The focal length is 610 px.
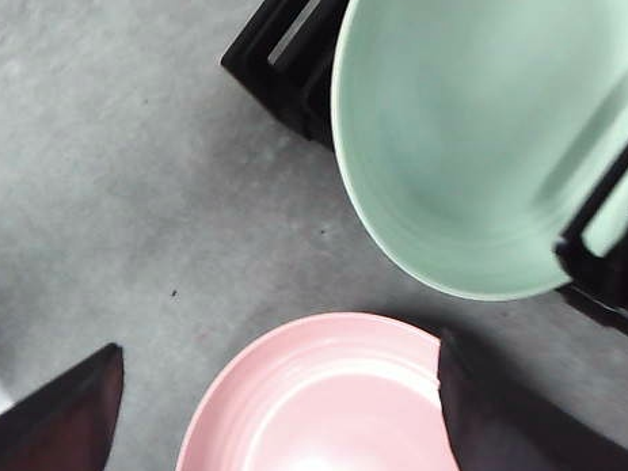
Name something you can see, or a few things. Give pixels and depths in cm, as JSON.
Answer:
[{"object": "green plate", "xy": [499, 68], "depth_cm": 29.9}, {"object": "pink plate", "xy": [309, 462], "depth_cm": 35.9}]

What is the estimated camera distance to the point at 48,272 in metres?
0.50

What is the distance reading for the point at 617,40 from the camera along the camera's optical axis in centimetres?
31.2

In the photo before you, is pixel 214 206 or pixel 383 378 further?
pixel 214 206

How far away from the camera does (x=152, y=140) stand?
502mm

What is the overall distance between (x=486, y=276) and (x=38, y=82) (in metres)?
0.49

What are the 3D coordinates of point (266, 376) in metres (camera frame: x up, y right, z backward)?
(-0.086, -0.029, -0.373)

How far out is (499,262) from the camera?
12.09 inches

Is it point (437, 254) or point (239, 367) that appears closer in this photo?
point (437, 254)

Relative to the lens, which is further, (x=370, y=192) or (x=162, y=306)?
(x=162, y=306)

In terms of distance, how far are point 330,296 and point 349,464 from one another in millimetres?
100

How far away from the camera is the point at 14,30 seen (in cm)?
63.8

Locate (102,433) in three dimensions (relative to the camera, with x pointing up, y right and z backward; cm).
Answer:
(-3.5, -3.8, -10.9)

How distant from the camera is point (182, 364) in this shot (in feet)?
1.39

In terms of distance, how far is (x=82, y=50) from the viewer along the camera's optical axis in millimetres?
578

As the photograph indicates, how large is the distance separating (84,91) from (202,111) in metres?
0.15

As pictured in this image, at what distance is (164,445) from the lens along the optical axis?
40.9 cm

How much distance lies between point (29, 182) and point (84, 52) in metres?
0.14
